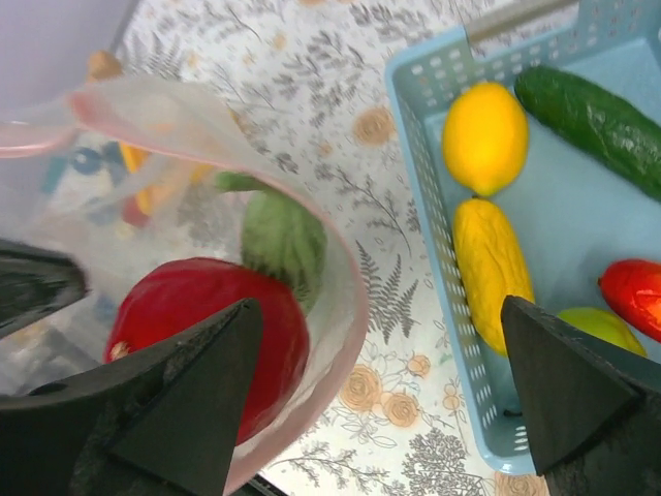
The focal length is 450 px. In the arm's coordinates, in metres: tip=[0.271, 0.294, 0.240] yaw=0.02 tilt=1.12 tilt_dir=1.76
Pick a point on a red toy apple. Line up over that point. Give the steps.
Red toy apple: at (187, 292)
Where the gripper would land: (464, 328)
Offset right in the image ≈ -0.065 m
Offset up in the image ≈ 0.005 m
Image right, in the arm's axes = (cos(yaw), sin(yaw)) = (cos(0.02), sin(0.02)) = (1.000, 0.020)
Image up, in the arm's axes = (-sin(yaw), cos(yaw)) = (-0.020, 1.000)
Move = offset right · image right + offset up · image up = -0.065 · (1.000, 0.020) + 0.005 · (-0.020, 1.000) = (-0.065, 0.004) m
New position = tip + move = (0.271, 0.294) + (-0.065, 0.004) = (0.206, 0.298) m
Length of the move = √((-0.065)² + 0.004²) = 0.065 m
Lined up before the move (within 0.02 m)? 0.065 ≥ 0.02, so no
